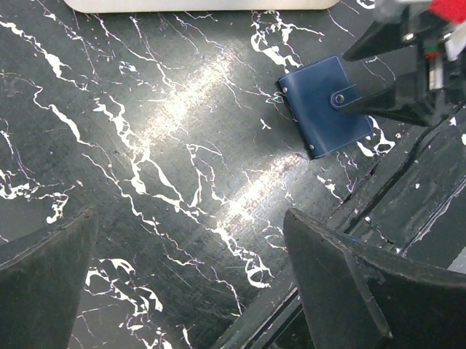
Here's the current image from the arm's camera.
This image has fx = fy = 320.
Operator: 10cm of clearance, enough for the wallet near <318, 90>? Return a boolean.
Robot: true
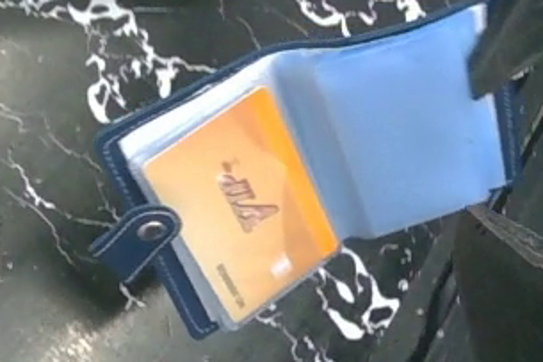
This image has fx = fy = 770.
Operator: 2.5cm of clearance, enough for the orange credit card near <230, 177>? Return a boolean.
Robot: false
